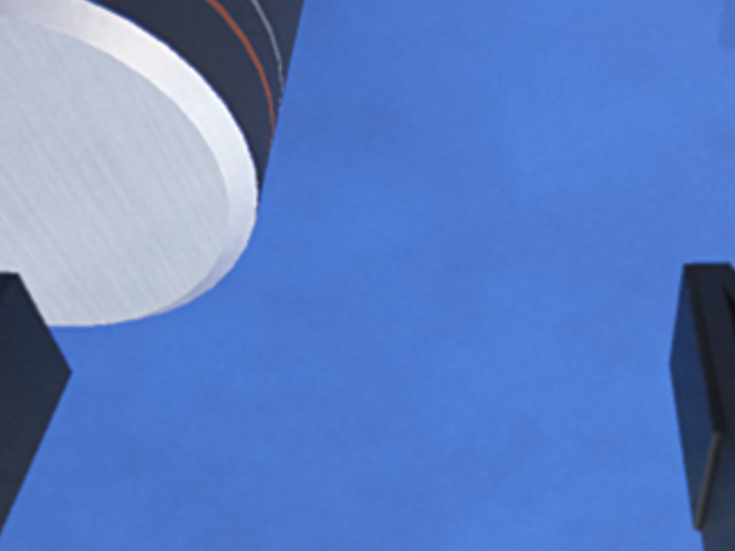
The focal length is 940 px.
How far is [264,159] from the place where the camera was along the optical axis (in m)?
0.18

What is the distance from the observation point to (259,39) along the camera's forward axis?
18.0 centimetres

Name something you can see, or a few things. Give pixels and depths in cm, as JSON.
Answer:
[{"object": "can", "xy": [66, 55], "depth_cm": 14.9}]

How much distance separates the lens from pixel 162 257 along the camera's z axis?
17.7cm

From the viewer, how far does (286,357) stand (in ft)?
1.19

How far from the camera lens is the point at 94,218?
171 millimetres
